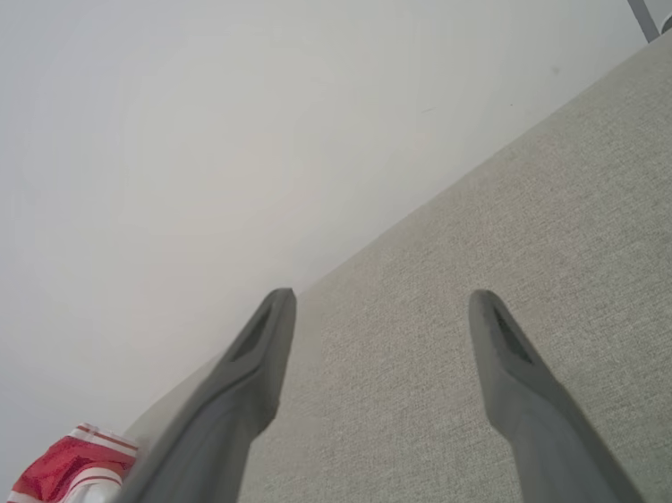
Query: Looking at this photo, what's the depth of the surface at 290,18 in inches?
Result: 20.3
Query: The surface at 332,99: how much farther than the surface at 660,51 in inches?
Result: 10.2
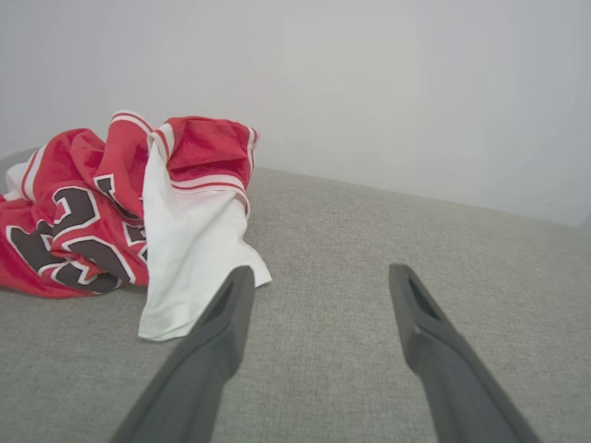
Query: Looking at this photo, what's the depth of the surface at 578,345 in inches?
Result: 9.6
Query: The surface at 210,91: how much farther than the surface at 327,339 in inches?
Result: 14.0
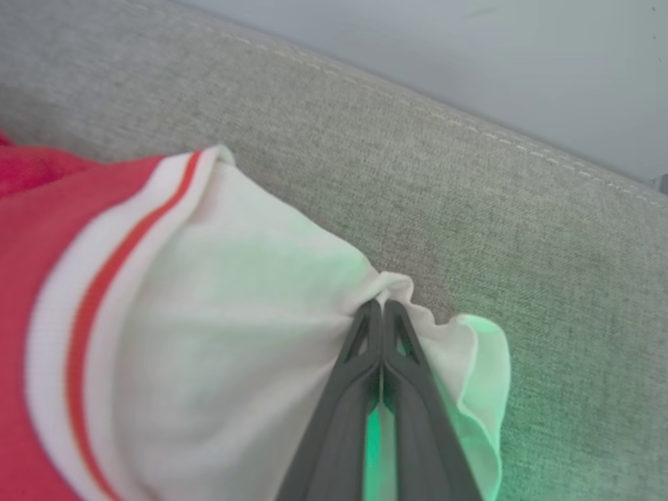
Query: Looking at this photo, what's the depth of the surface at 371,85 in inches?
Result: 5.6
